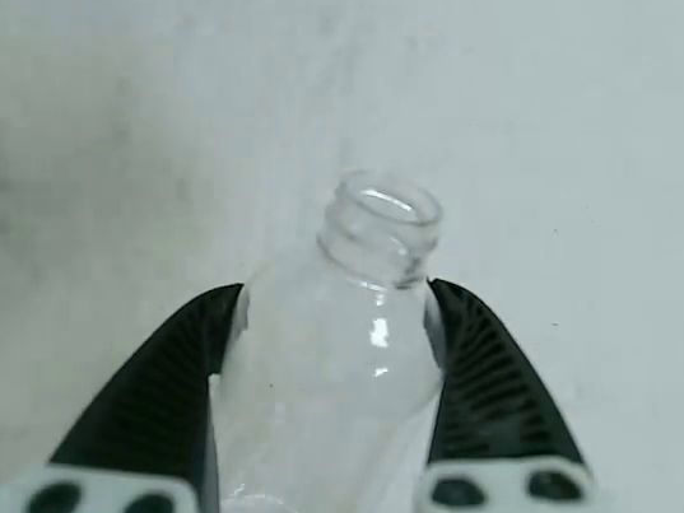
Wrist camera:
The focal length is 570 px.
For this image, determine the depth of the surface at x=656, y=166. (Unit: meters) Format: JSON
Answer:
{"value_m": 0.260}
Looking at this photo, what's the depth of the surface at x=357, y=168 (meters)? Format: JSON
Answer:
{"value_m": 0.216}
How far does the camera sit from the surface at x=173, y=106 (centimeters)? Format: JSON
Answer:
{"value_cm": 19.8}
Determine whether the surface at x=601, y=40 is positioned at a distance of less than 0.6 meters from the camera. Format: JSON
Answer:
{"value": true}
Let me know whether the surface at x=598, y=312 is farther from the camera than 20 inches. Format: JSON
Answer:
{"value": false}
